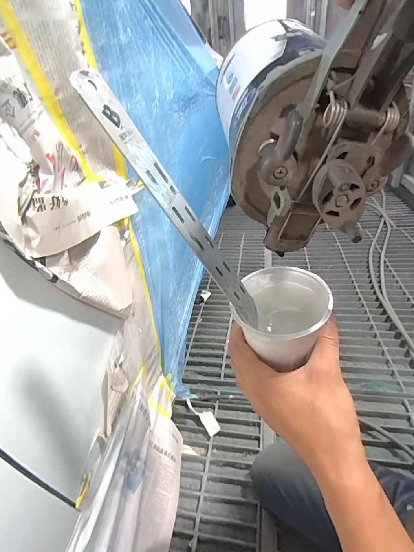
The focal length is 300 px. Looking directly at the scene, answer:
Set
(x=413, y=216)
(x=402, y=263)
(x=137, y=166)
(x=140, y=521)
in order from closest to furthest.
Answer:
(x=137, y=166) → (x=140, y=521) → (x=402, y=263) → (x=413, y=216)

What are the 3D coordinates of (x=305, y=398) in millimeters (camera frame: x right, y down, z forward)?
(75, 94, 229)

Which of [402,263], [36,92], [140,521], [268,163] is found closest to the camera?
[268,163]

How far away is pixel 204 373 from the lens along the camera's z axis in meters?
1.035

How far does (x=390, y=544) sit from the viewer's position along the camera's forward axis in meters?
0.187

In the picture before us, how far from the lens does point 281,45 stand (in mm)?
206

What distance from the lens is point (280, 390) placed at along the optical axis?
24.1 cm

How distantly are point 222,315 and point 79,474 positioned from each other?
89.2 centimetres

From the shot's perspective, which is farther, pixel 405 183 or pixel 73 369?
pixel 405 183

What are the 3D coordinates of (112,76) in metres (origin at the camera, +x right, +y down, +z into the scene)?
(-0.128, -0.270, 0.406)

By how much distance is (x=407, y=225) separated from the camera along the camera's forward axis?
1702 mm

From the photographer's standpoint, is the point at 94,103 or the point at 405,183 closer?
the point at 94,103

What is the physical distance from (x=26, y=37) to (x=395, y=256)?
5.297ft

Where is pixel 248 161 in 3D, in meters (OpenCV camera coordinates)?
(0.028, -0.078, 0.205)

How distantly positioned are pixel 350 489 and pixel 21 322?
0.321 meters

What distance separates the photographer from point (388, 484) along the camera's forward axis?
474mm

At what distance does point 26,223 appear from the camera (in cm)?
29.2

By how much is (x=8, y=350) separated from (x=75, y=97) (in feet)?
0.965

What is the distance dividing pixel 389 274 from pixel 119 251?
1330 mm

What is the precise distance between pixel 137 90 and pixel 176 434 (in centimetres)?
72.3

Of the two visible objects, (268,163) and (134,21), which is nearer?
(268,163)

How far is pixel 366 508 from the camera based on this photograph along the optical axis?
19.1cm

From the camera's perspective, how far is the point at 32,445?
31.5 cm
